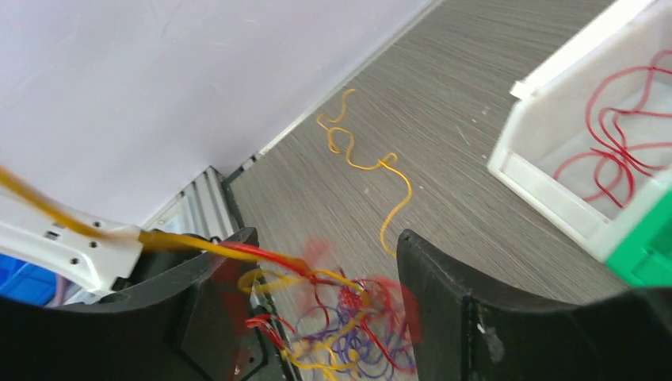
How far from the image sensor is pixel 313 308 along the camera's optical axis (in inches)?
14.64

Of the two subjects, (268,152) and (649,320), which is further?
(268,152)

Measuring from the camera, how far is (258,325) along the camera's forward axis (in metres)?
0.39

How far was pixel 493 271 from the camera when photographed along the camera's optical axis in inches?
11.69

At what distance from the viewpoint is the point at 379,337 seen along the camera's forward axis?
12.50 inches

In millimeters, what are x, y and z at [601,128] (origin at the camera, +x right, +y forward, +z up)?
(244, 307, 60)

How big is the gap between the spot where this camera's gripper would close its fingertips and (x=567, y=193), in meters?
0.21

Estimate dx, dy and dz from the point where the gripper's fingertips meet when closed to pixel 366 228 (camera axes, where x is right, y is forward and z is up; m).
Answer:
(0.043, 0.243, -0.021)

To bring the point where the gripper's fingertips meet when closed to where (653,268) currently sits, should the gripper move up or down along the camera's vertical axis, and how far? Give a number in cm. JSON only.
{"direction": "down", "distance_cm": 2.8}

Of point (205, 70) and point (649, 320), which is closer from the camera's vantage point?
point (649, 320)

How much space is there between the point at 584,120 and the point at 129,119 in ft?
2.01

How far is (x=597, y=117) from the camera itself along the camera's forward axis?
0.31m

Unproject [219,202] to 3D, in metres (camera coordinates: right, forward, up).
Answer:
(-0.190, 0.576, -0.013)

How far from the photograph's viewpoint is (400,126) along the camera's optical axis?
454mm

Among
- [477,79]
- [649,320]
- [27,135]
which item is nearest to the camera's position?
[649,320]

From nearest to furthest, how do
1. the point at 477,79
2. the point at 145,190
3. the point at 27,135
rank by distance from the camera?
the point at 477,79
the point at 27,135
the point at 145,190

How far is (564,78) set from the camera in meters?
0.28

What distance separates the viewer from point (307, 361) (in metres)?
0.34

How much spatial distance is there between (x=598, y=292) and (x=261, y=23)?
0.56 metres

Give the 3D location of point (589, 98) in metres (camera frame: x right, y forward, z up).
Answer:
(0.225, 0.296, 0.084)

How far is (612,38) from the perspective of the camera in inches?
10.74

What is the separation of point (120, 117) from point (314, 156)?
322mm

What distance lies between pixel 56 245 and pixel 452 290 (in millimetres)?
321

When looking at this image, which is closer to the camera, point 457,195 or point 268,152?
point 457,195

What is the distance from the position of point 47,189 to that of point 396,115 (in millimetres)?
570

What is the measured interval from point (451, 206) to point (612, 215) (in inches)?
5.14

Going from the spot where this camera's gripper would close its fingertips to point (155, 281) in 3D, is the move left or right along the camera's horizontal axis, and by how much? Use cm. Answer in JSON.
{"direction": "left", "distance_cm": 4.3}
